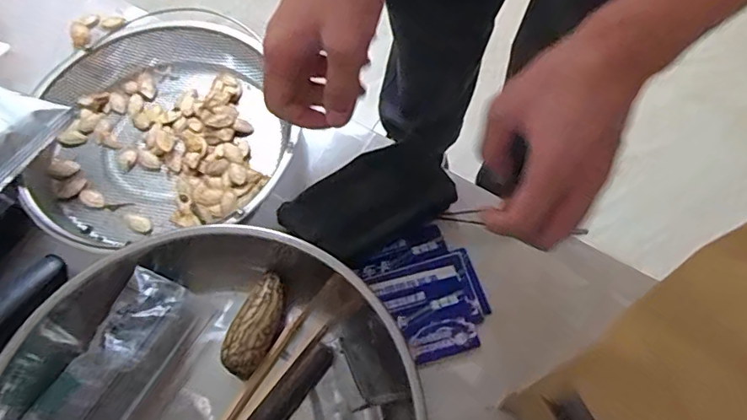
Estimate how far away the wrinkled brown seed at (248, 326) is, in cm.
35.7
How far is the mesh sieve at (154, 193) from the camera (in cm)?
44.0
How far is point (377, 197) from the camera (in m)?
0.376
